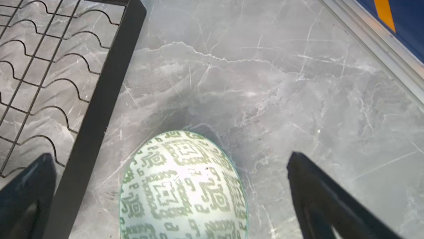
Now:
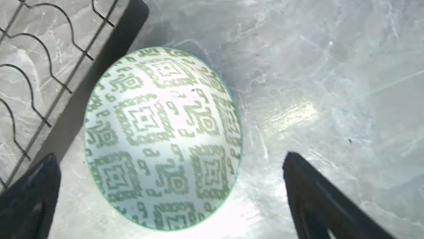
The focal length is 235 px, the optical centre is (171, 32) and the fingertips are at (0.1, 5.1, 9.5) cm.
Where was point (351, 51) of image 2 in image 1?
[336, 138]
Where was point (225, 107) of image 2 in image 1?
[233, 184]
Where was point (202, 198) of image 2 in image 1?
out of view
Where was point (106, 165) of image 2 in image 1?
[135, 234]
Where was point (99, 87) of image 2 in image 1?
[133, 162]
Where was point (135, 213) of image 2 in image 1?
out of view
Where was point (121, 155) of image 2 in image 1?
[147, 227]
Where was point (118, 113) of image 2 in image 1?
[145, 187]
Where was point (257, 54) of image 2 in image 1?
[260, 138]
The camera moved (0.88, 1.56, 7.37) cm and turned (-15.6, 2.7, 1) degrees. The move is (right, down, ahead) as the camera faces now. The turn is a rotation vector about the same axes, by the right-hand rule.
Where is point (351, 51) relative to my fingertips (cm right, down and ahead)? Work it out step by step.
Match in image 1: (336, 138)
Lens distortion: small
Without the rotation = (336, 138) rotated by (15.6, -2.7, -1) degrees = (310, 64)
Shift in x = 310 − 351 = -41 px
Pixels from centre = 310 − 171 = 139 px
Depth = (focal length × move right − pixels from centre × move ahead) / shift = (235 × 0.88 − 139 × 7.37) / (-41) = (206.8 − 1024.43) / (-41) = -817.63 / (-41) = 19.9 cm
Right of the camera = (x − centre x) × depth / focal length = (351 − 171) × 19.9 / 235 = 15.2 cm
Down from the camera = (y − centre y) × depth / focal length = (51 − 32) × 19.9 / 235 = 1.6 cm
Offset = (right, down, depth) − fingertips = (15.2, 1.6, 19.9) − (0.1, 5.1, 9.5) = (15.1, -3.5, 10.4) cm
Between the fingers? no
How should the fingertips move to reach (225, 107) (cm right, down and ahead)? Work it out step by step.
Match in image 1: (233, 184)
Lens distortion: small
Without the rotation = (233, 184) rotated by (15.6, -2.7, -1) degrees = (216, 103)
Shift in x = 216 − 225 = -9 px, too small to triangulate
Depth ≈ 16.8 cm
Right of the camera ≈ 3.9 cm
Down from the camera ≈ 5.0 cm
Offset = (right, down, depth) − fingertips = (3.9, 5.0, 16.8) − (0.1, 5.1, 9.5) = (3.8, -0.1, 7.3) cm
Between the fingers? no
